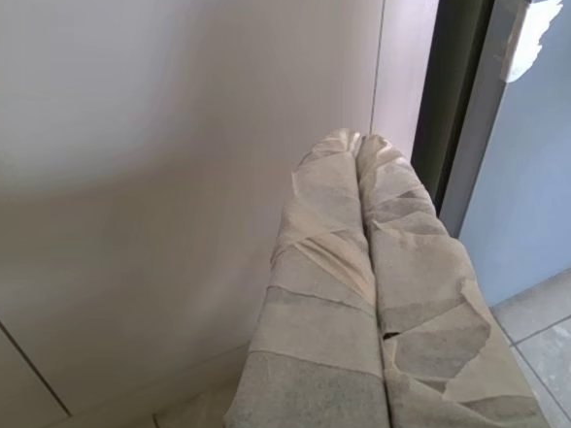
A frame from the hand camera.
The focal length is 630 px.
Would you say the point at (x=26, y=380) lies more than 70 in from where the camera is? (Y/N)
=> N
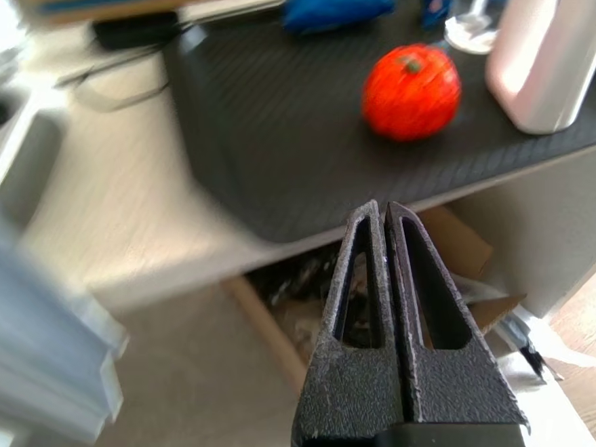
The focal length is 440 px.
Would you say the point at (x=125, y=141) lies more than 25 in from where the camera is? (Y/N)
=> N
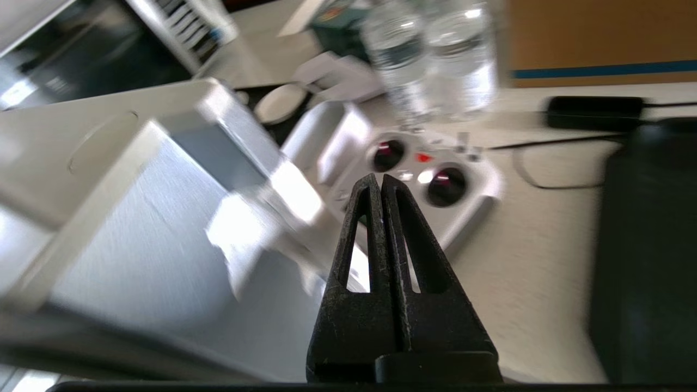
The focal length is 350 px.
Would you say the point at (x=150, y=77) lies more than 80 in from where the camera is? (Y/N)
=> N
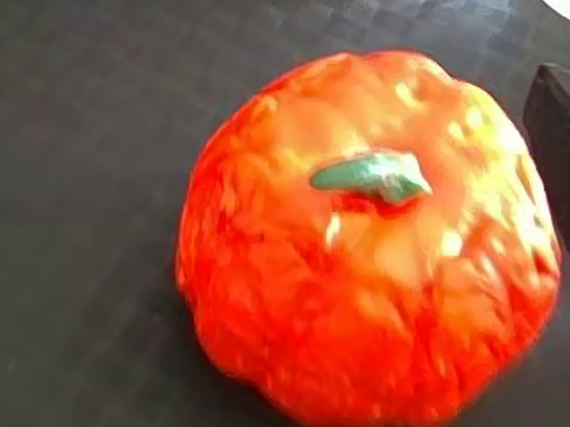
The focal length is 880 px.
Would you say the point at (x=294, y=200) lies more than 9.3 in from where the camera is? (Y/N)
=> N
